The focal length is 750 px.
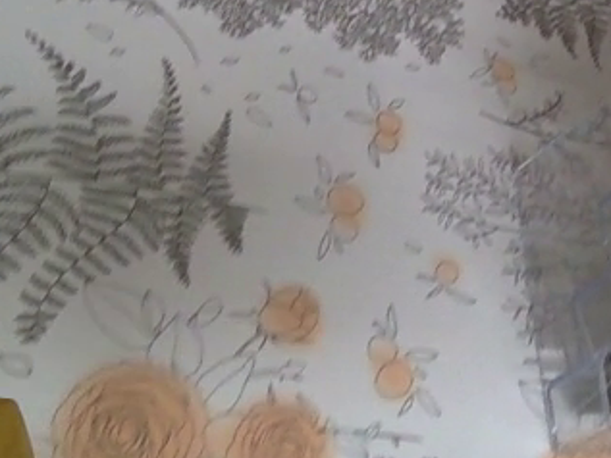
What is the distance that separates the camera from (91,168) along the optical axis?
0.24 meters

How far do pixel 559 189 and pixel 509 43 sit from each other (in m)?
0.07

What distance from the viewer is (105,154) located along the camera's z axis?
241 mm

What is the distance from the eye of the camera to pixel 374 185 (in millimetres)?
263

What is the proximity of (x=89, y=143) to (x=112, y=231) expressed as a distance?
0.098ft

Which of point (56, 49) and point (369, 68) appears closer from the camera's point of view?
point (56, 49)

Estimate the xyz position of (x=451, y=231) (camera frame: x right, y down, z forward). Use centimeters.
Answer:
(5.2, 0.1, 26.6)

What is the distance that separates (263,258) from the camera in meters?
0.24

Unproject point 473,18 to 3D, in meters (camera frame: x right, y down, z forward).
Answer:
(0.070, -0.088, 0.303)

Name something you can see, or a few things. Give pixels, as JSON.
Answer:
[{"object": "clear slotted rack", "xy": [592, 268]}]

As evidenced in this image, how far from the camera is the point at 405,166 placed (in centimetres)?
27.0

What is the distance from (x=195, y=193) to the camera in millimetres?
245

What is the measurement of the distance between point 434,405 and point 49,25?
6.91 inches

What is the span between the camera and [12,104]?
0.24 m

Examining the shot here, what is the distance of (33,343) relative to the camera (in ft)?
0.71

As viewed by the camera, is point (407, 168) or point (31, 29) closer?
point (31, 29)

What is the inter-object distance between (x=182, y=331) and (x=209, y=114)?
0.241 feet
